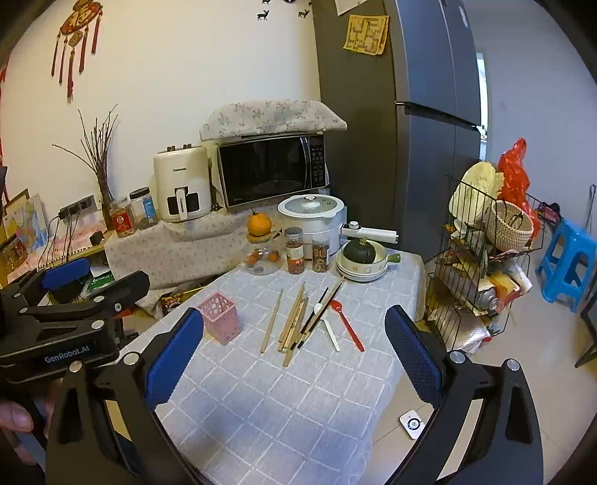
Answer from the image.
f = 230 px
Which has the lower depth value, the point at 327,424 or the point at 221,333?
The point at 327,424

Please report the distance between the lens and the point at 275,53.
902 mm

Determine whether the point at 187,147 is located at a distance greater than 410 mm from the camera. True or false?
True

Tell me whether the point at 141,140 is closer to the camera than the point at 352,428. True or false?
False

What's the as-the-crow-flies distance from the point at 327,424 to the point at 404,122?
940 mm

How far do you reckon the point at 221,333 is from the point at 275,53?
1298 mm

